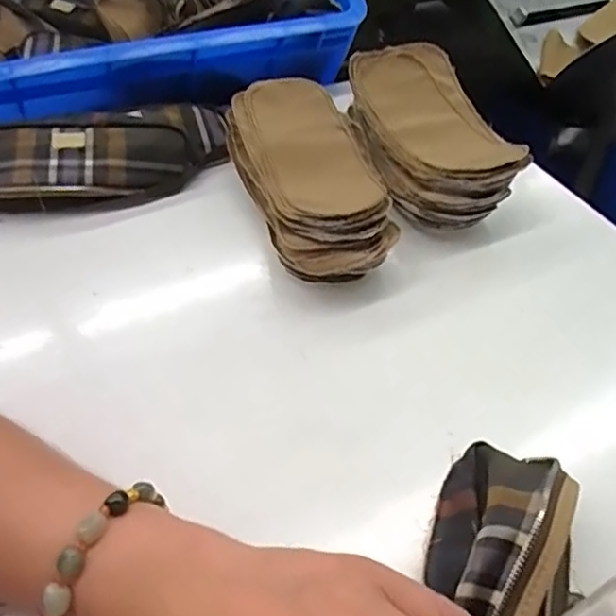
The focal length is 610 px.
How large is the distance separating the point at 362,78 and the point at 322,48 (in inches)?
3.47

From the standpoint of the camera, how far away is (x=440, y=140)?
52.3 cm

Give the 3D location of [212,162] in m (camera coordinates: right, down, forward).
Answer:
(-0.084, -0.127, 0.532)

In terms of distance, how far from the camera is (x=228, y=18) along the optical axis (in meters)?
0.584

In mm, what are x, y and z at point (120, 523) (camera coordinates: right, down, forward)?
(-77, 88, 249)

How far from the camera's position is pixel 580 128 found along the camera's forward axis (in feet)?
3.822

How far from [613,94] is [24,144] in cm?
102.6

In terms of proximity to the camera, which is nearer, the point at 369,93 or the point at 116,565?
the point at 116,565

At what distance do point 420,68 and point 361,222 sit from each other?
21.8 centimetres

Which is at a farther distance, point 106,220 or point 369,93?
point 369,93

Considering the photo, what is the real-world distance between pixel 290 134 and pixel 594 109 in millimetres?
868

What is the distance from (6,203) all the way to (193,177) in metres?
0.148

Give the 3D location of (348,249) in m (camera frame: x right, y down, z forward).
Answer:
(0.027, -0.039, 0.410)

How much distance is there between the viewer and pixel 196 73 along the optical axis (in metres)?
0.585

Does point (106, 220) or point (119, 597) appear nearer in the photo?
point (119, 597)

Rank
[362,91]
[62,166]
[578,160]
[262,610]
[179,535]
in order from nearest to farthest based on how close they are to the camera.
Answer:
1. [262,610]
2. [179,535]
3. [62,166]
4. [362,91]
5. [578,160]

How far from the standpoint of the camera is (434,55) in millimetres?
556

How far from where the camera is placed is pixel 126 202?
0.490 meters

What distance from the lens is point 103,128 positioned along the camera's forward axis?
1.603 feet

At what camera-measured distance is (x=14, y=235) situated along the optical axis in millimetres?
464

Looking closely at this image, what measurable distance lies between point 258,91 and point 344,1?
0.163m

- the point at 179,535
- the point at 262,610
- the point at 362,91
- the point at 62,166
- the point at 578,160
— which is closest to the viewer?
the point at 262,610

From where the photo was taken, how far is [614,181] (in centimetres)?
113.8
